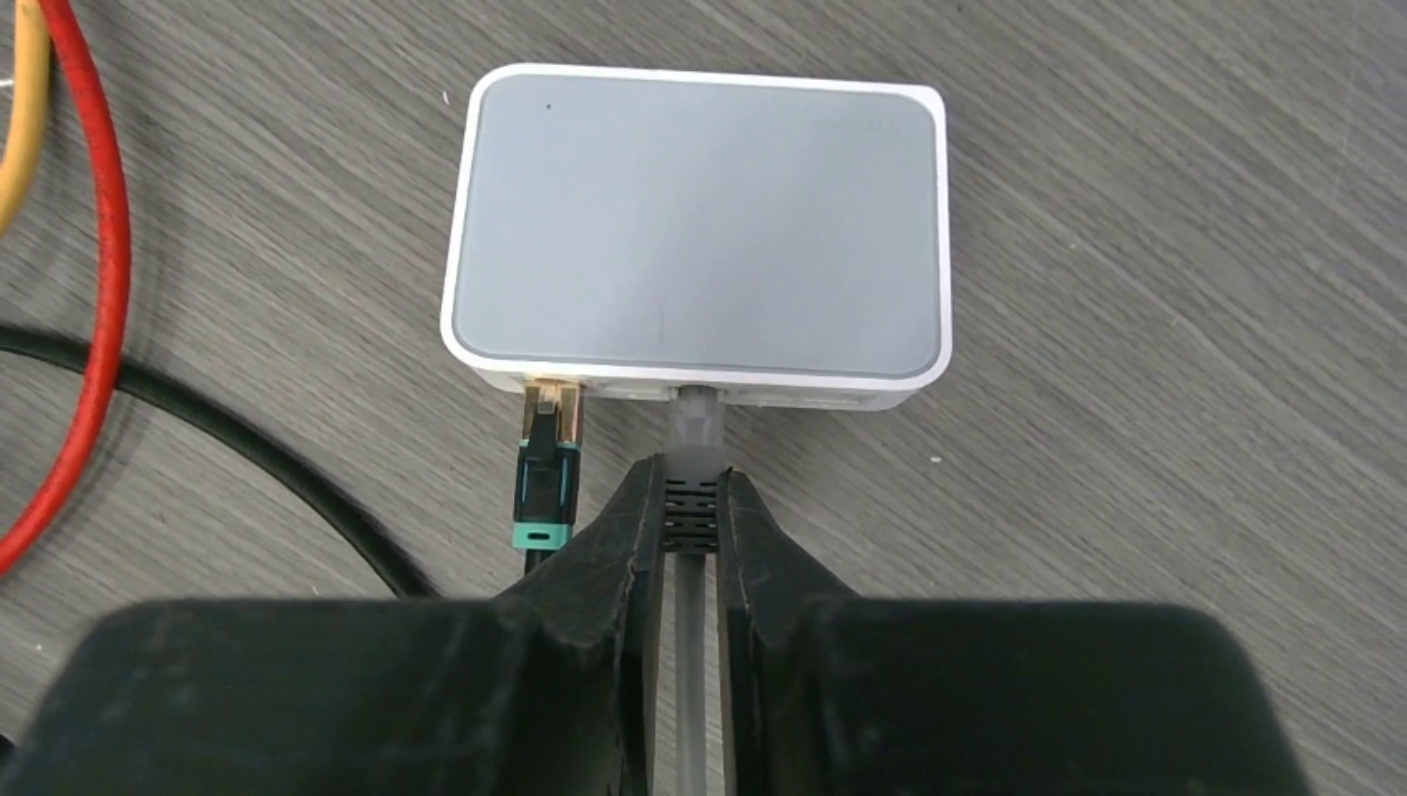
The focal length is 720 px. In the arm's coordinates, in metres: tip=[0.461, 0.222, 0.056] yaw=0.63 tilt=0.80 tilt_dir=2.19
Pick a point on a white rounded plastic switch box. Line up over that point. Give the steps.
White rounded plastic switch box: at (701, 232)
Where the gripper would land: (692, 481)
Gap right in the image: about 0.002 m
Gap up in the image: about 0.052 m
Image right, in the arm's axes = (cos(yaw), sin(yaw)) = (cos(0.63), sin(0.63)) = (0.808, 0.589)
Image up, in the arm's axes = (-sin(yaw), cos(yaw)) = (-0.589, 0.808)
Move = gap right * image right + gap up * image up = 0.002 * (0.808, 0.589) + 0.052 * (-0.589, 0.808) = (-0.029, 0.043) m
Goal = tip + move = (0.461, 0.222) + (-0.029, 0.043) = (0.432, 0.265) m
Distance to move = sqrt((-0.029)^2 + 0.043^2) = 0.052 m
Lined up before the move (within 0.02 m)? 0.052 >= 0.02, so no
